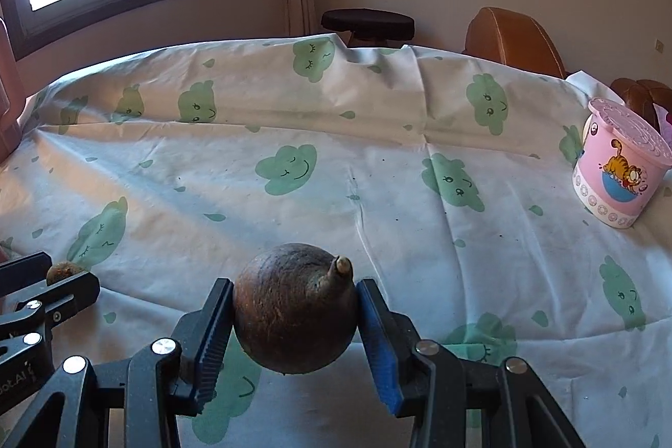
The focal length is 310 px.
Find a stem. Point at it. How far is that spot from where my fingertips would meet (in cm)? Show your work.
Where the fingertips would meet: pixel (295, 291), depth ≈ 12.9 cm
Stem: pixel (341, 268), depth ≈ 9.5 cm
Forward = object depth - fingertip depth = 9.5 - 12.9 = -3.4 cm
Right of the fingertips ≈ 1.4 cm
Down from the fingertips ≈ -1.7 cm
Total distance = √(forward² + right² + down²) = √((-3.4)² + 1.4² + (-1.7)²) = 4.1 cm
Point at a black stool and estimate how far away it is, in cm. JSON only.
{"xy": [369, 24], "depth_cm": 157.2}
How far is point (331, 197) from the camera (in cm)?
20.5
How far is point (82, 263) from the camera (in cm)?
17.1
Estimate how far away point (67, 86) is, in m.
0.326
